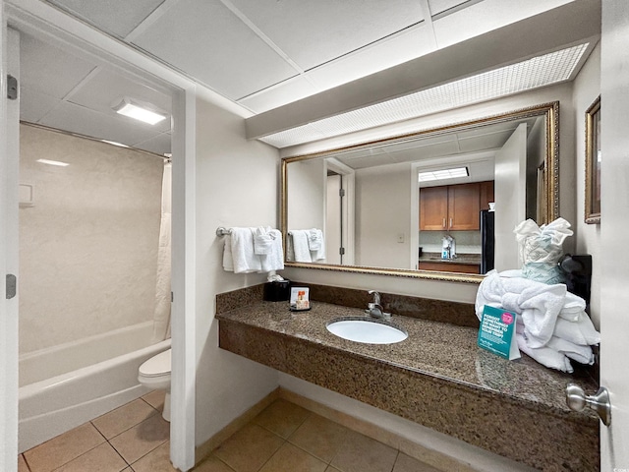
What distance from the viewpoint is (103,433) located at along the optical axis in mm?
1615

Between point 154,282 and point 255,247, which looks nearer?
point 255,247

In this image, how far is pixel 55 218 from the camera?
6.83 ft

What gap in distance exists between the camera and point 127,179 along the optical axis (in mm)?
2482

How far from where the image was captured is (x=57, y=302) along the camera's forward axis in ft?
6.90

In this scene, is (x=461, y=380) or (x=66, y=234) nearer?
(x=461, y=380)

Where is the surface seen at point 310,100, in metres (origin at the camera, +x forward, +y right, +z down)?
(1.46, -0.03, -0.79)

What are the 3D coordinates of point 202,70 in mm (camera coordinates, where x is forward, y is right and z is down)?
(1282, -571, -847)

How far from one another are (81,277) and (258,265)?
5.97 feet

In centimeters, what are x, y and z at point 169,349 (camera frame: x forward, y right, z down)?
(211, -122, 96)

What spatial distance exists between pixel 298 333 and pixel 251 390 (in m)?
0.88

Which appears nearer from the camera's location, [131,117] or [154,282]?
[131,117]

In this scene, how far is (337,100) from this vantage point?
4.50 feet

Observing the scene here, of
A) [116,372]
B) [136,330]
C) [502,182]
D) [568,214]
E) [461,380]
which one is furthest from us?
[136,330]

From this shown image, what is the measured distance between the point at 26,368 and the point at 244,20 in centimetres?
285

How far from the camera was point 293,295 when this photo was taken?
1646 millimetres

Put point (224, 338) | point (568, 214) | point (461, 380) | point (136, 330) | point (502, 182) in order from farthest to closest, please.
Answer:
point (136, 330)
point (224, 338)
point (502, 182)
point (568, 214)
point (461, 380)

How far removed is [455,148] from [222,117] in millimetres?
1381

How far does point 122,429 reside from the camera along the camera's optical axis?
1.65m

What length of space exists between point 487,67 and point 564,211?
697 millimetres

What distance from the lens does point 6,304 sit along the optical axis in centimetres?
92

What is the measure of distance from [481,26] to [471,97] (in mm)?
307

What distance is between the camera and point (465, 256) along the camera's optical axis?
4.42 feet
